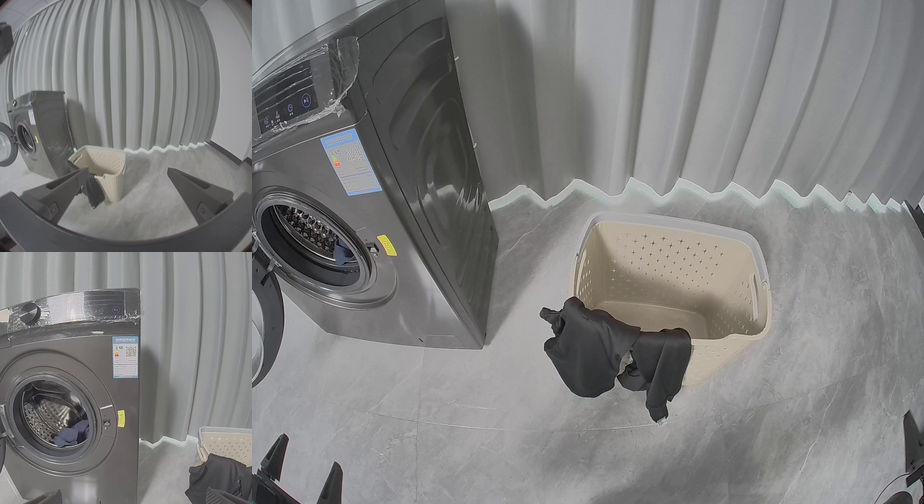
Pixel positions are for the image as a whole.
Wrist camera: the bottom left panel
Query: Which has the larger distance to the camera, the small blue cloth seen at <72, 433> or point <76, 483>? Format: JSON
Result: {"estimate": "small blue cloth seen at <72, 433>"}
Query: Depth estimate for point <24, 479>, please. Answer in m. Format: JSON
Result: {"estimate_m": 0.505}
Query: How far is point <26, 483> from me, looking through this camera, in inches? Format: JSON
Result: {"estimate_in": 20.0}
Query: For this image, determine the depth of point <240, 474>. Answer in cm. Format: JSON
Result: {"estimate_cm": 34.5}
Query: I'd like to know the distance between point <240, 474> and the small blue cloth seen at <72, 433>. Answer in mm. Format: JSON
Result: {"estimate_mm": 651}
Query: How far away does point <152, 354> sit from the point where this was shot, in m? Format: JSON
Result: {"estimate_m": 0.971}
